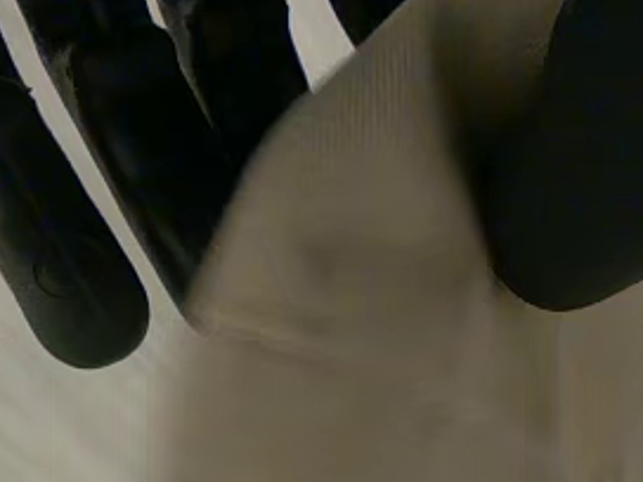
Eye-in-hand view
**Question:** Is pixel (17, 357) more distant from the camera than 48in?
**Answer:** Nope

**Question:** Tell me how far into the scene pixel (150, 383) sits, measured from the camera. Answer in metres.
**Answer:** 0.640m

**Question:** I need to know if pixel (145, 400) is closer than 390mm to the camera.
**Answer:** Nope

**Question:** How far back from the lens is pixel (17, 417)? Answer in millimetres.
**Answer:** 606mm

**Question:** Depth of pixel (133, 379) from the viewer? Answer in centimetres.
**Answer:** 63.6cm

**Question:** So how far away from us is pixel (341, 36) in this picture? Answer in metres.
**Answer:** 0.737m

